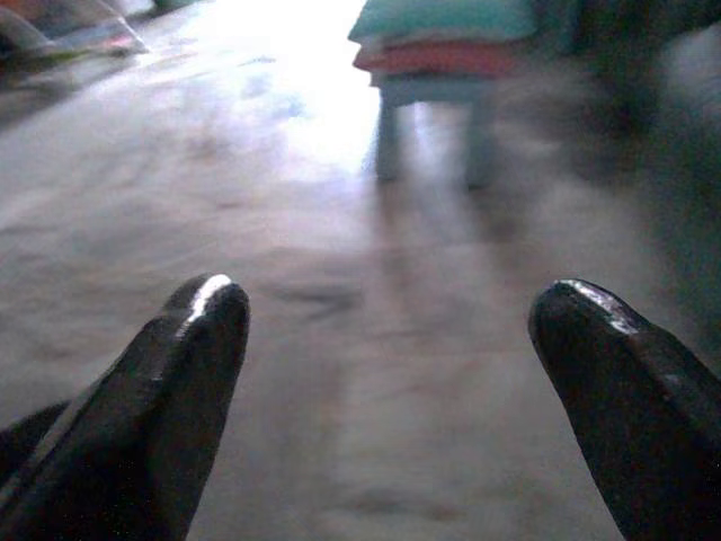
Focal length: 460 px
Q1. Depth order question: does the spot at 433,426 come after the spot at 510,23 going away from the camera?
A1. No

Q2. Estimate the camera's range to the spot at 593,299. Tell me briefly.
A2. Looks like 9.0 centimeters.

Q3. Determine whether the spot at 655,406 or the spot at 488,29 is closer to the camera. Tell me briefly.
A3. That's the spot at 655,406.

Q4. Distance between the spot at 433,426 and the spot at 593,299 please
Tell me briefly.
A4. Close to 83.5 centimeters.

